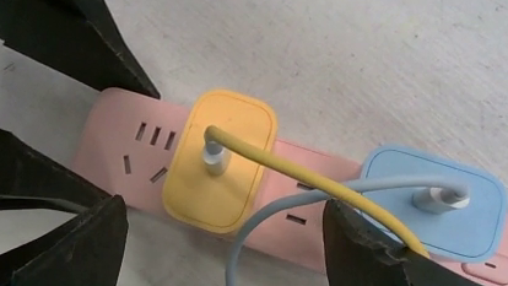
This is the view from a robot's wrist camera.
For a narrow frame that holds only half the photo, left or right, which half should go in so the light blue plug located at (468, 233) is excluded?

left

If the light blue plug located at (468, 233) is pushed straight away from the yellow plug located at (214, 203), which way does the light blue plug located at (468, 233) slide in the image, left or right?

right

